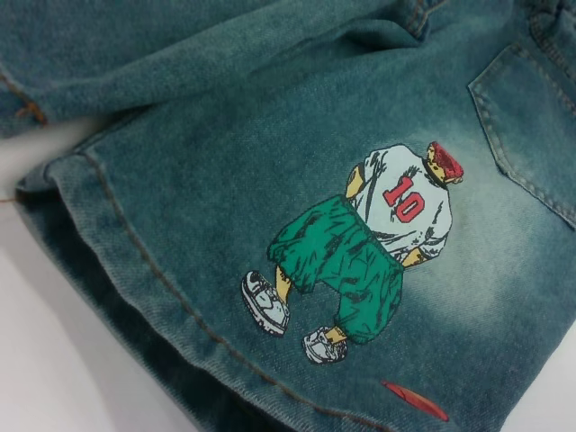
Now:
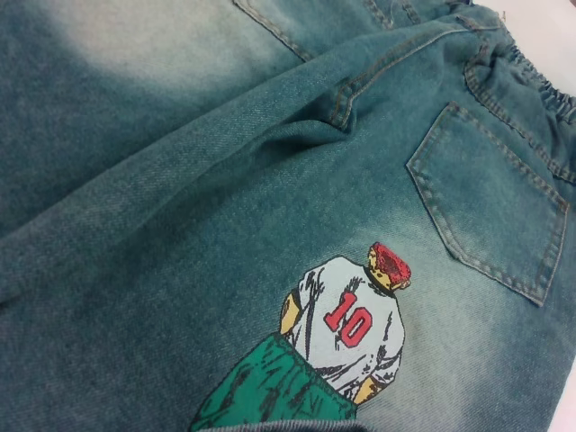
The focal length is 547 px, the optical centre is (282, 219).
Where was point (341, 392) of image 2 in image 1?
[392, 255]
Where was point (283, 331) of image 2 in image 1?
[348, 195]
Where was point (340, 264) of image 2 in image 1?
[402, 151]
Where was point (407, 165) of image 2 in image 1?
[469, 86]
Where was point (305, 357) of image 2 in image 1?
[364, 220]
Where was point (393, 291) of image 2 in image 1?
[446, 183]
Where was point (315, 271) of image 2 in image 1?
[380, 152]
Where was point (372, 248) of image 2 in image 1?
[431, 144]
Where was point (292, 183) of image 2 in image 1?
[367, 75]
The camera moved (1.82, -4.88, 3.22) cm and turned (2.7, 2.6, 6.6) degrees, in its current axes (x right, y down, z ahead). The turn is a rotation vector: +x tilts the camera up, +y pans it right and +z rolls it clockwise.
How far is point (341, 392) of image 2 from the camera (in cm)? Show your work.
In image 1: (392, 255)
Lens distortion: small
Corrected for the turn = (392, 255) rotated by (-2.7, -2.6, -6.6) degrees = (372, 269)
Disparity in y = 269 − 392 = -123 px
Pixels from centre = 269 − 219 = 50 px
Depth = (focal length × move down − pixels from centre × move ahead) / disparity = (547 × (-4.88) − 50 × 3.22) / (-123) = (-2669.36 − 161) / (-123) = -2830.36 / (-123) = 23.0 cm
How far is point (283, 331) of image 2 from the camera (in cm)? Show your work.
In image 1: (348, 195)
Lens distortion: small
Corrected for the turn = (348, 195) rotated by (-2.7, -2.6, -6.6) degrees = (321, 215)
Disparity in y = 215 − 331 = -116 px
Pixels from centre = 215 − 219 = -4 px
Depth = (focal length × move down − pixels from centre × move ahead) / disparity = (547 × (-4.88) − (-4) × 3.22) / (-116) = (-2669.36 − (-12.88)) / (-116) = -2656.48 / (-116) = 22.9 cm
